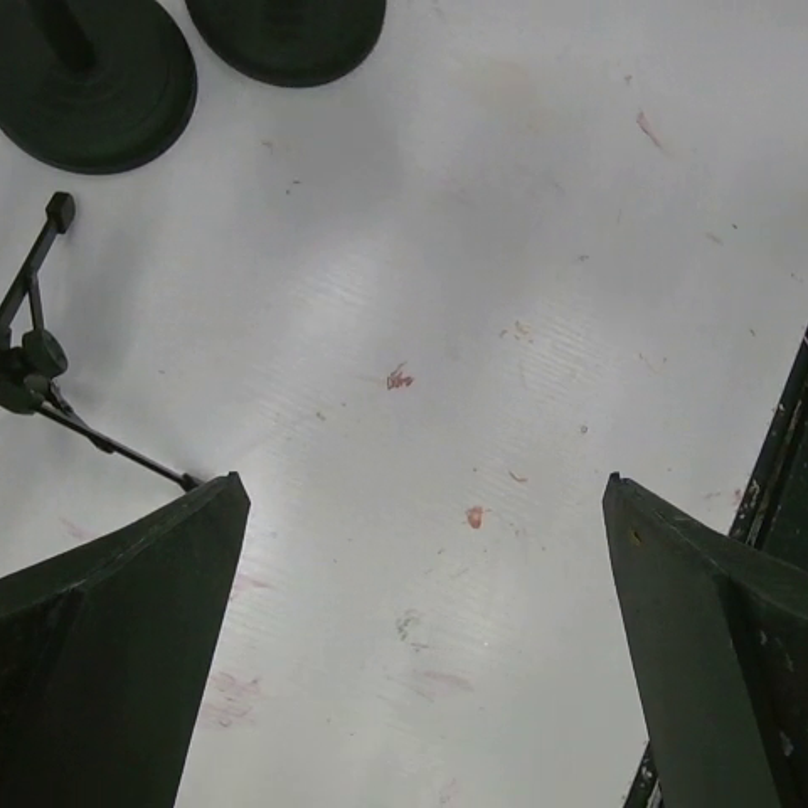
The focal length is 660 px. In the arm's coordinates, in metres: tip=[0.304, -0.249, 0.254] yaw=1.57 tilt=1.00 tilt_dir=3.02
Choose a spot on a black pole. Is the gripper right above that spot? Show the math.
Black pole: at (71, 46)
Spot straight below the gripper: (365, 489)
Error right in the image ≈ -0.153 m
Error up in the image ≈ 0.221 m
Image right, in the arm's axes = (cos(yaw), sin(yaw)) = (cos(1.57), sin(1.57)) = (0.001, 1.000)
Image up, in the arm's axes = (-sin(yaw), cos(yaw)) = (-1.000, 0.001)
Move = error right × image right + error up × image up = -0.153 × (0.001, 1.000) + 0.221 × (-1.000, 0.001) = (-0.221, -0.153) m
Target = tip + move = (0.304, -0.249) + (-0.221, -0.153) = (0.083, -0.402) m
Distance to move = √((-0.221)² + (-0.153)²) = 0.269 m
Lined up (within 0.02 m)? 0.269 ≥ 0.02, so no
